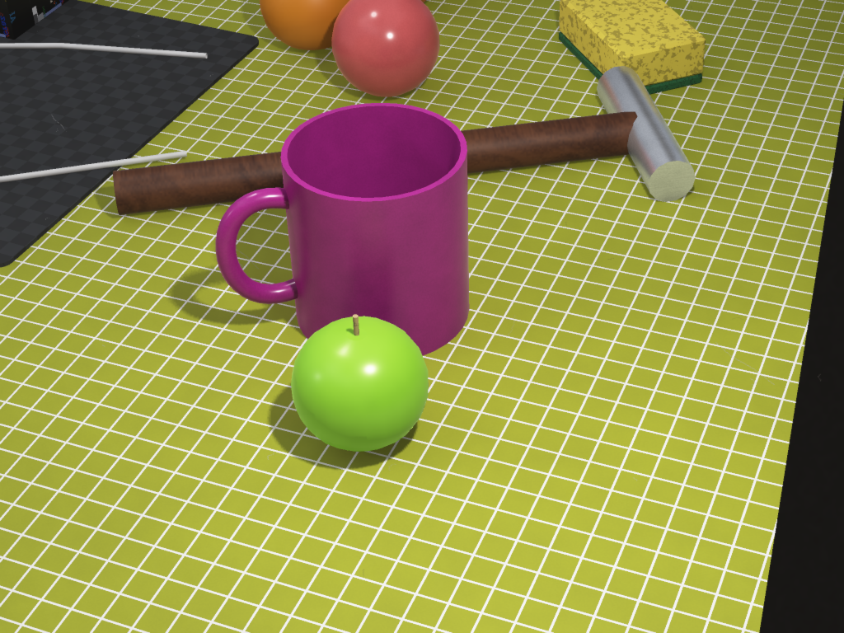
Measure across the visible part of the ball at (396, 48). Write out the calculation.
Real size ≈ 6.5 cm
Endpoints: (332, 48), (438, 48)
Apparent size = 438 - 332 = 106 px
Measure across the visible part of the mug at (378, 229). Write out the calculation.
Real size ≈ 12.0 cm
Endpoints: (218, 229), (467, 229)
Apparent size = 467 - 218 = 249 px
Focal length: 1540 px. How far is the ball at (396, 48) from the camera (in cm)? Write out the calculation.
Distance from the camera = focal length · real size / apparent size = 1540 · 6.5 / 106 = 94.4 cm
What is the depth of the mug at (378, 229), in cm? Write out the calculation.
Distance from the camera = focal length · real size / apparent size = 1540 · 12.0 / 249 = 74.2 cm
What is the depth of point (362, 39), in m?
0.921
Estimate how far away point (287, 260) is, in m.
0.829
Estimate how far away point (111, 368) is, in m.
0.761
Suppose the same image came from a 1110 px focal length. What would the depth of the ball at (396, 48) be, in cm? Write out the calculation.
Distance from the camera = focal length · real size / apparent size = 1110 · 6.5 / 106 = 68.1 cm
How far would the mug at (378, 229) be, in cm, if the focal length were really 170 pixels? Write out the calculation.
Distance from the camera = focal length · real size / apparent size = 170 · 12.0 / 249 = 8.2 cm
